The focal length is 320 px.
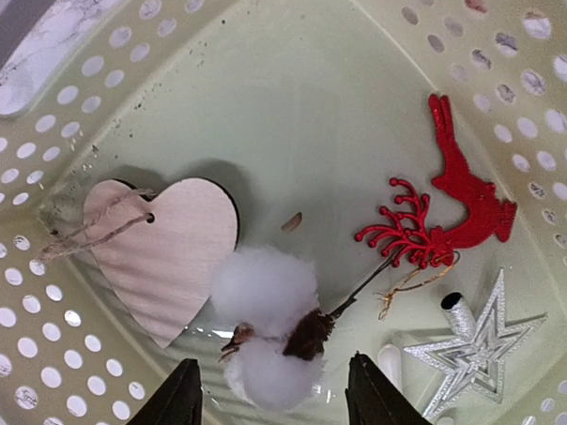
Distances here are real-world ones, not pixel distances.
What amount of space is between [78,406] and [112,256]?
0.068 metres

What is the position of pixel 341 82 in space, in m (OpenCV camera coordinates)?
(0.025, -0.055, 0.128)

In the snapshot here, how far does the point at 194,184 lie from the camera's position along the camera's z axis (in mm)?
124

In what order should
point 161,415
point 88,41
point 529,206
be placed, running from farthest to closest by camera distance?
point 529,206 → point 88,41 → point 161,415

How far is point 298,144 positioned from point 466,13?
83mm

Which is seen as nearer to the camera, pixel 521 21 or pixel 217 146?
pixel 521 21

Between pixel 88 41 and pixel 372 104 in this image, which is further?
pixel 372 104

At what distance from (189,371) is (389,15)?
151 millimetres

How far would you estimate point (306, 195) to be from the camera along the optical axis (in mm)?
133

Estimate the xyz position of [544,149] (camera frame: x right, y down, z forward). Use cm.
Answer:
(9.7, -2.3, 9.2)

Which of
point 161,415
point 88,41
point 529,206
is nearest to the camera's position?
point 161,415

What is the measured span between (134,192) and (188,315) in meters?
0.058

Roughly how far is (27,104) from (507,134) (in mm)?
179

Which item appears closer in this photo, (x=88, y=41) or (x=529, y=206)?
(x=88, y=41)

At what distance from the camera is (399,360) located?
0.134m

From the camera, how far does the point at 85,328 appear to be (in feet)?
0.403

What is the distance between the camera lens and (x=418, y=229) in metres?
0.131

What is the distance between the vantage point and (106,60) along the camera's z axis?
0.098 meters

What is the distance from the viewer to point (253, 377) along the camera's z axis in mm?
103

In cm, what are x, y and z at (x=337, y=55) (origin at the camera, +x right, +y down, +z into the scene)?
(2.4, -6.7, 12.7)

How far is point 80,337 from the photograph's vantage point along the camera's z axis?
0.117 metres

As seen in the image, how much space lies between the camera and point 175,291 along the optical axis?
130 millimetres

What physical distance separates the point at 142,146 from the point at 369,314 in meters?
0.126
